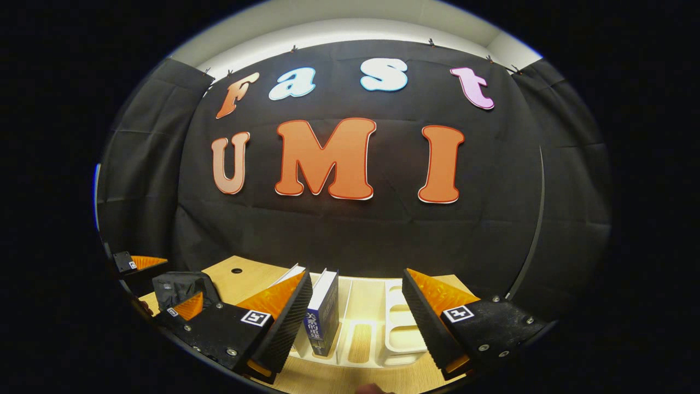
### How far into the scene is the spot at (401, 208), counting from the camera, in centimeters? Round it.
57 centimeters

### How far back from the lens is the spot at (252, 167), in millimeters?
650 millimeters

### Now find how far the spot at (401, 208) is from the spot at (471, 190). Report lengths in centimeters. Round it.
27 centimeters

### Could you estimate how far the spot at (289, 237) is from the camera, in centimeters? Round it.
68 centimeters

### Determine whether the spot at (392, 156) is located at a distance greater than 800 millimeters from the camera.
No

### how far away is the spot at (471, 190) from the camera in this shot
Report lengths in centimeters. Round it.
51 centimeters

